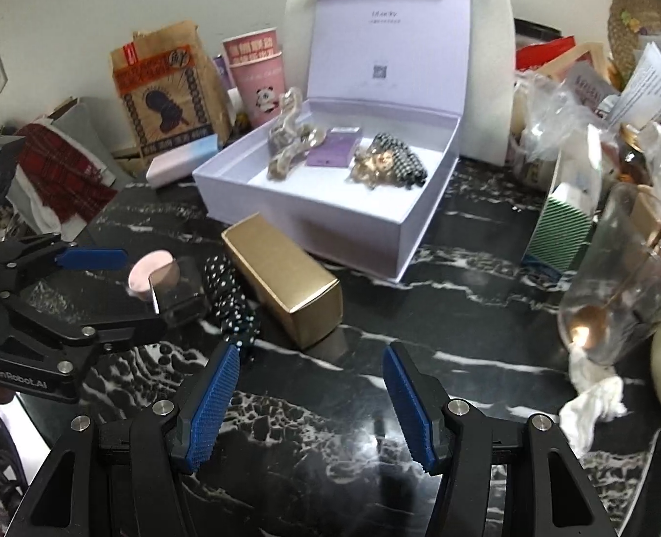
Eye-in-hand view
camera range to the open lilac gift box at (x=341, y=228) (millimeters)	221
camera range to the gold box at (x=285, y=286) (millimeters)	181
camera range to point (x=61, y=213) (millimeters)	657
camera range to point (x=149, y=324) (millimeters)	141
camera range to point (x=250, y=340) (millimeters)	195
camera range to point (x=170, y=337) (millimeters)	218
